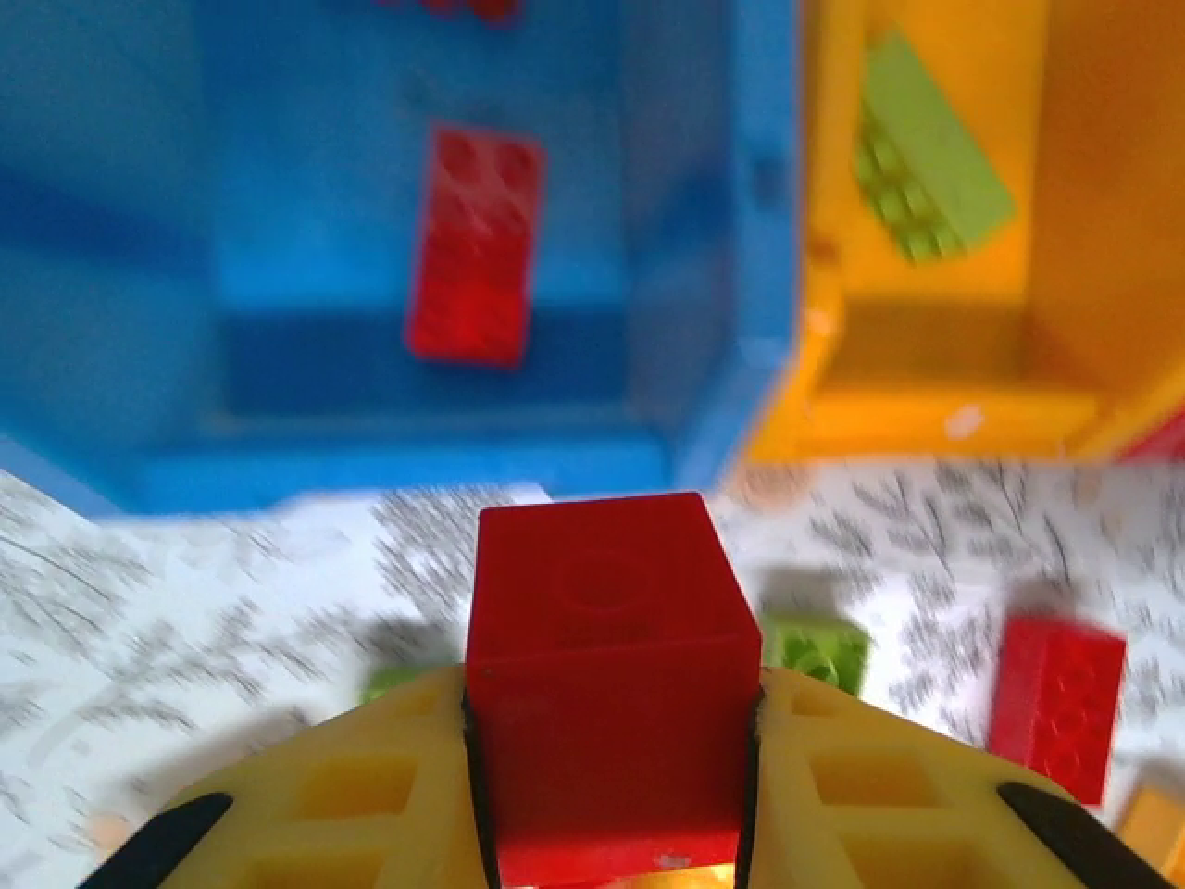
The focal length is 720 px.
- Distance from camera: which is greater, the red cube brick at (x=611, y=630) or the flat red brick at (x=476, y=241)? Tell me briefly.
- Farther: the flat red brick
- Give your best guess for how wide the flat red brick at (x=476, y=241) is. Tell me briefly.
- Probably around 3.1 cm.
- How long is the flat red brick at (x=476, y=241) please? Answer in a sentence.
- My estimate is 6.4 cm.
